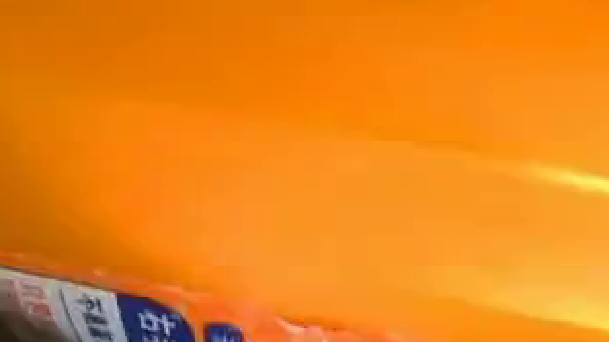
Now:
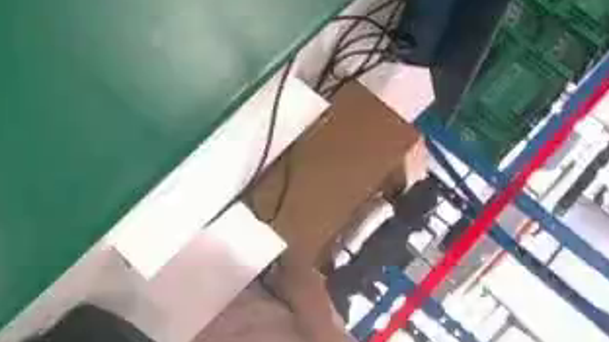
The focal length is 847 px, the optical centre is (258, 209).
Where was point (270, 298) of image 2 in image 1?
out of view
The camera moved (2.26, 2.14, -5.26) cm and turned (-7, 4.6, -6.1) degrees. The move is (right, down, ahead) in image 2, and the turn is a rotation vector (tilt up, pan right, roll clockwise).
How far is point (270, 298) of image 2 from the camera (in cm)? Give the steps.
Match in image 1: out of view, so can't triangulate
Estimated depth ≈ 174.7 cm
